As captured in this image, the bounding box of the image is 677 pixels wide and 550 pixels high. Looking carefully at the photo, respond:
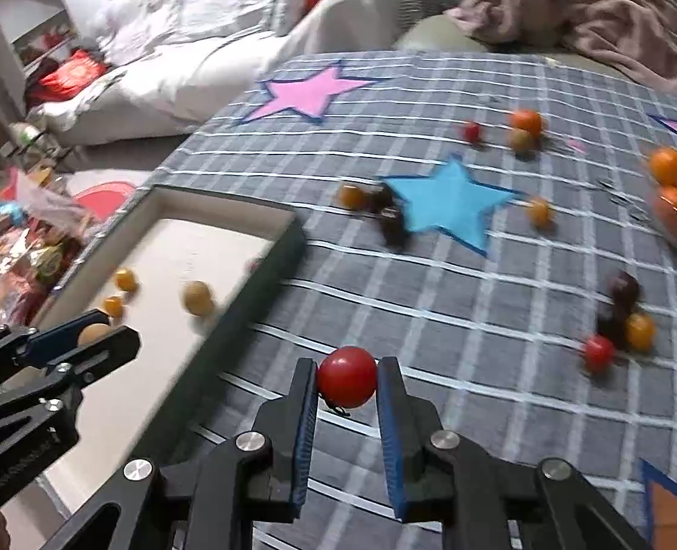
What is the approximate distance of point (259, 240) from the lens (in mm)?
326

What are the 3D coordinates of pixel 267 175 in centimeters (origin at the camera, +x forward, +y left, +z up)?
(39.5, 7.8, 10.9)

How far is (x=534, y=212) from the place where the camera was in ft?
0.872

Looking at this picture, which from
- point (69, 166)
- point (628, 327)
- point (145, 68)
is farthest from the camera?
point (69, 166)

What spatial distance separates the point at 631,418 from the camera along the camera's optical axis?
164mm

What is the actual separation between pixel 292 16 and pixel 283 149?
3.118 feet

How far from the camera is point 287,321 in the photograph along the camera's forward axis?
267 mm

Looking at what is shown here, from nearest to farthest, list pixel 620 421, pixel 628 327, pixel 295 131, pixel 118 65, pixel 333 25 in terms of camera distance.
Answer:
pixel 620 421 < pixel 628 327 < pixel 295 131 < pixel 333 25 < pixel 118 65

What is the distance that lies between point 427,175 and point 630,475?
0.301 metres

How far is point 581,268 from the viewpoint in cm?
23.8

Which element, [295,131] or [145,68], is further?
[145,68]

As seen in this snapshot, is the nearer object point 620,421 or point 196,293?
point 620,421

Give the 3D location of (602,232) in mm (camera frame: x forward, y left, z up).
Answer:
(253, -220, 36)

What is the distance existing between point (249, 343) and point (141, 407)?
0.333ft

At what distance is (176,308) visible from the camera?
11.68 inches

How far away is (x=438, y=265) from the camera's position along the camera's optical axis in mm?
270

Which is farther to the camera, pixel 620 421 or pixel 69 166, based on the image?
pixel 69 166

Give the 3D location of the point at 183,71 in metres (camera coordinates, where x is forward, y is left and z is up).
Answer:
(1.255, 0.632, 0.825)

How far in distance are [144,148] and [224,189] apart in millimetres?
1949

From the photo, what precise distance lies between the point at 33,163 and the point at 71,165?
40.9 centimetres

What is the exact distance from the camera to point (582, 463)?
0.523ft

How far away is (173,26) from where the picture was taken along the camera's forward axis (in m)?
1.641

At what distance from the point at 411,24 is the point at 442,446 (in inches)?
45.12
